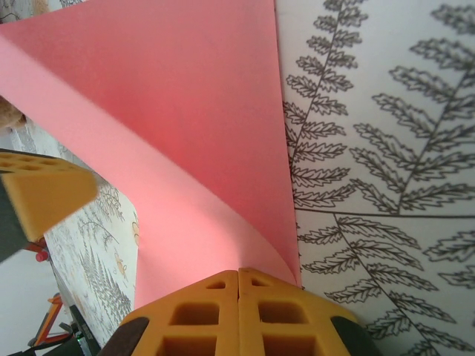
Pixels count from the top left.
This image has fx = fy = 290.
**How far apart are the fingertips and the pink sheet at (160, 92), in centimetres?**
6.7 centimetres

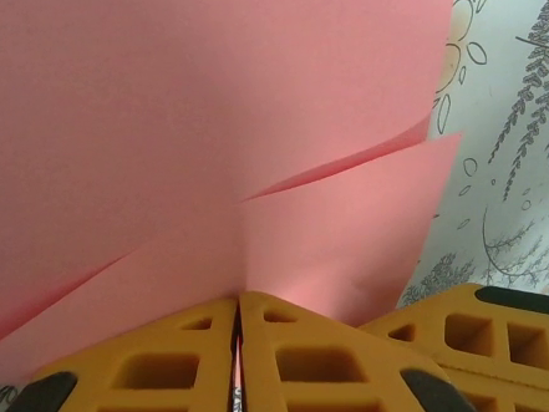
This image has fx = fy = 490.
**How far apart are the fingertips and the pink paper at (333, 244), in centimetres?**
2.5 centimetres

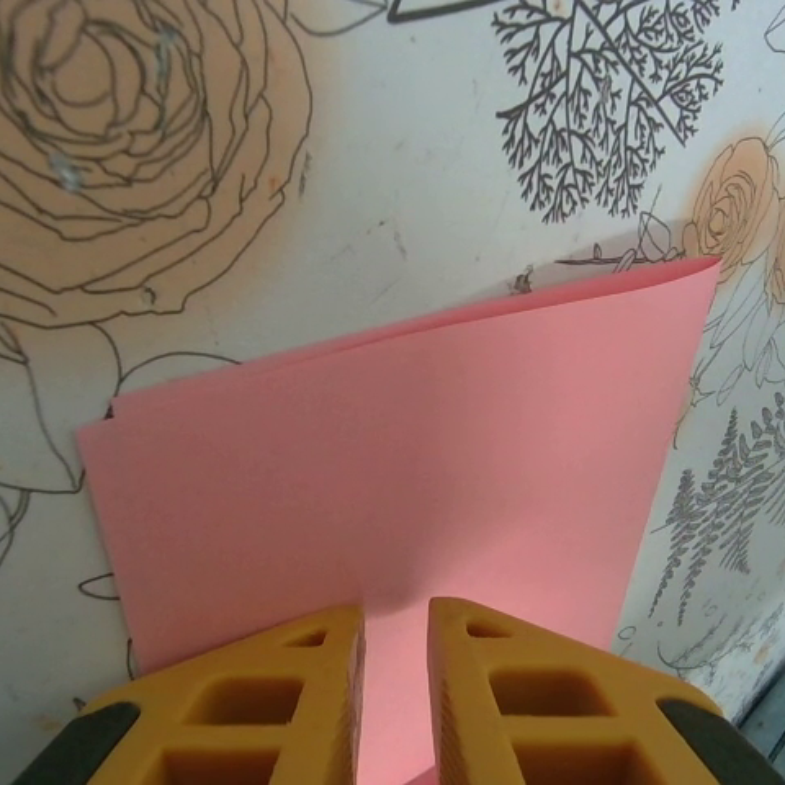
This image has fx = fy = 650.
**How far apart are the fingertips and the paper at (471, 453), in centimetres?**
2.8 centimetres

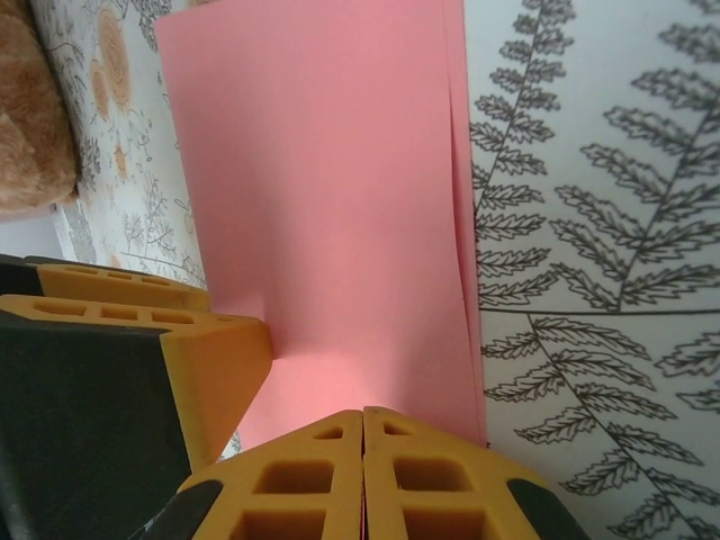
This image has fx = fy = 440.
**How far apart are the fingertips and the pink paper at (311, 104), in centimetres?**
6.9 centimetres

